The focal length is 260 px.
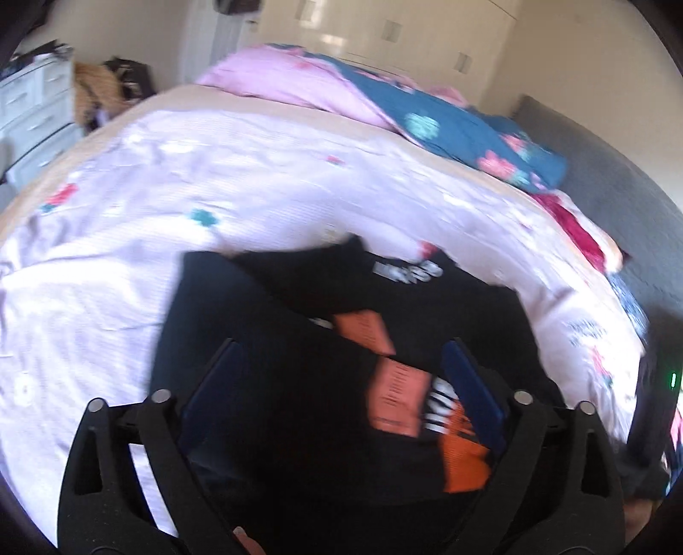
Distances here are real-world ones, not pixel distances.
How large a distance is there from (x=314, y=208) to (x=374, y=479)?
312 mm

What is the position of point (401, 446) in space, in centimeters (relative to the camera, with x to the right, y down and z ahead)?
(4.5, 13.0, 16.2)

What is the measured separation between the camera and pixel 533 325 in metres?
0.322

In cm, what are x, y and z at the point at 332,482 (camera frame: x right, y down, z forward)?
(-0.6, 14.0, 13.3)

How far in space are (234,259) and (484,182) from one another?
0.905 metres

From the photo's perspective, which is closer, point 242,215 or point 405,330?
point 405,330

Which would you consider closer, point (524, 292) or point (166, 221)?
point (166, 221)

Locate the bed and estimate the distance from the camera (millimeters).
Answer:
[127,239], 213 millimeters

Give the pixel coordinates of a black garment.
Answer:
(299, 341)

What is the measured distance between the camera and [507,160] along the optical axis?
0.874 meters

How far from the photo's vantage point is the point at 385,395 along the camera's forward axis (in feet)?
0.613

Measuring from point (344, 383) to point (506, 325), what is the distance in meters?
0.235

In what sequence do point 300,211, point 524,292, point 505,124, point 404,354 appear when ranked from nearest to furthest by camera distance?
point 404,354, point 300,211, point 524,292, point 505,124

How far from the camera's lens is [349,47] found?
5.782 ft

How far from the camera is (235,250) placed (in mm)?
260

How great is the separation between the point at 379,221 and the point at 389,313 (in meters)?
0.161

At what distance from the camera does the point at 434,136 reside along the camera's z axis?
2.730 ft

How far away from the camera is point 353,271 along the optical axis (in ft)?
0.924

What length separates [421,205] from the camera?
47.0 cm
